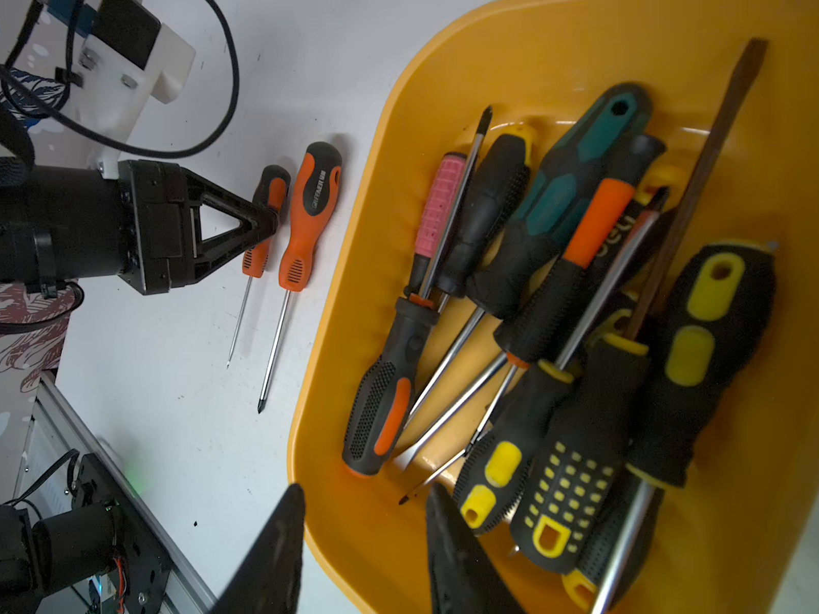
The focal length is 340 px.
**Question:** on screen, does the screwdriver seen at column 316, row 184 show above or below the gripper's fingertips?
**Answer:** above

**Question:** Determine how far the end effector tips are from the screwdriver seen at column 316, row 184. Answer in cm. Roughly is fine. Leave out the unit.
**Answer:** 19

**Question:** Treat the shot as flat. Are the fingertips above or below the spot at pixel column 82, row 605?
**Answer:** above

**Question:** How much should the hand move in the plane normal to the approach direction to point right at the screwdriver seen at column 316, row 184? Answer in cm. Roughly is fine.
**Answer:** left by 3, up by 5

